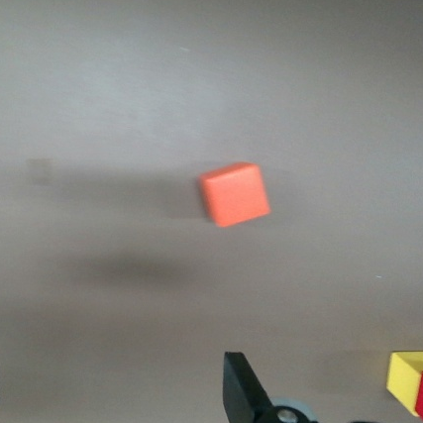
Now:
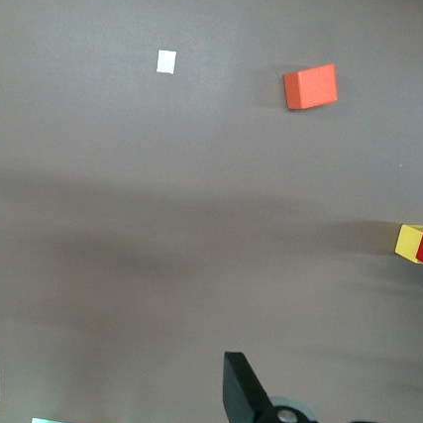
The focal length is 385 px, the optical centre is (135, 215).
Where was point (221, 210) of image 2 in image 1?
[139, 349]
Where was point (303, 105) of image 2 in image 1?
[226, 221]
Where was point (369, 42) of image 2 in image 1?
[312, 123]
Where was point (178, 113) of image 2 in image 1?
[65, 233]
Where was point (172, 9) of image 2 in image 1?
[38, 104]
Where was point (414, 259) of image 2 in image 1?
[413, 411]
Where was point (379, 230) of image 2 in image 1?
[361, 361]
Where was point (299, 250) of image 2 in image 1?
hidden
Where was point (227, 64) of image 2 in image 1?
[121, 167]
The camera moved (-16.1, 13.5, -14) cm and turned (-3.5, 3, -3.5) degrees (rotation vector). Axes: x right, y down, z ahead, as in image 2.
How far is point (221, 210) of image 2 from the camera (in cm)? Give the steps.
Match in image 1: (139, 349)
Lens distortion: small
Without the rotation = (139, 349) rotated by (3.5, -3, 3.5) degrees = (112, 323)
Disparity in y = 323 - 210 = 113 px
Pixels from centre = 323 - 215 = 108 px
Depth = (focal length × move down - pixels from centre × move ahead) / disparity = (385 × 13.5 - 108 × (-14)) / 113 = (5197.5 - (-1512)) / 113 = 6709.5 / 113 = 59.4 cm
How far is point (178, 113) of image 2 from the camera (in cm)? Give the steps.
Match in image 1: (65, 233)
Lens distortion: small
Without the rotation = (65, 233) rotated by (3.5, -3, 3.5) degrees = (44, 205)
Disparity in x = 44 - 178 = -134 px
Pixels from centre = 44 - 135 = -91 px
Depth = (focal length × move right - pixels from centre × move ahead) / disparity = (385 × (-16.1) - (-91) × (-14)) / (-134) = (-6198.5 - 1274) / (-134) = -7472.5 / (-134) = 55.8 cm
